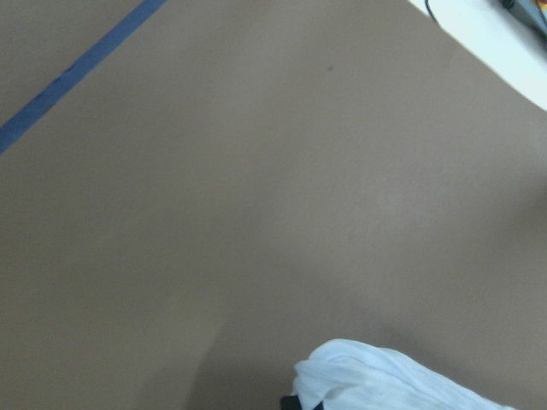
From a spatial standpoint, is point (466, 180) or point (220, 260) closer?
point (220, 260)

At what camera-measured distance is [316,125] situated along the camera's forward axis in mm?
301

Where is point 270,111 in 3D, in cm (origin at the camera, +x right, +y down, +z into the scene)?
(-0.2, -6.9, 28.8)

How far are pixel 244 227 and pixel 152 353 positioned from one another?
88mm

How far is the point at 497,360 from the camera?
28.7 cm

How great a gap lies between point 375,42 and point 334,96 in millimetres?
90

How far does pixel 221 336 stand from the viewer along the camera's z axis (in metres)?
0.217

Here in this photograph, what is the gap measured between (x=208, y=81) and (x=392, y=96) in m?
0.166

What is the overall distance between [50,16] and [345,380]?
10.68 inches

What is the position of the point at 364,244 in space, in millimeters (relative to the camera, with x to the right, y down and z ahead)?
(63, 26, 278)

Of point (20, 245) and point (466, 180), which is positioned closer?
point (20, 245)

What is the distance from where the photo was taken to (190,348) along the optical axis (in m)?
0.209

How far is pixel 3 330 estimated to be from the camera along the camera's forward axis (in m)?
0.181

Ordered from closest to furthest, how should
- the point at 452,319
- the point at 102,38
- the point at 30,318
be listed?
the point at 30,318 < the point at 102,38 < the point at 452,319

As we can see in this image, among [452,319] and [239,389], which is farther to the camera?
[452,319]

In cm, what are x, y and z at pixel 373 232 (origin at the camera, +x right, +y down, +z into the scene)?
(7.1, 1.8, 28.5)

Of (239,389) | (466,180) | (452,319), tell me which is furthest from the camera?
(466,180)

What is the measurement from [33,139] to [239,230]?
0.124 meters

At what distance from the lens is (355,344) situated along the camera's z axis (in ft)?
0.648

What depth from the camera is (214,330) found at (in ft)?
0.712

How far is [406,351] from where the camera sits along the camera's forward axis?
26.0 cm

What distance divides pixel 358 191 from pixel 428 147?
0.095m

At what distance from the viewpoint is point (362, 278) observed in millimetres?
268
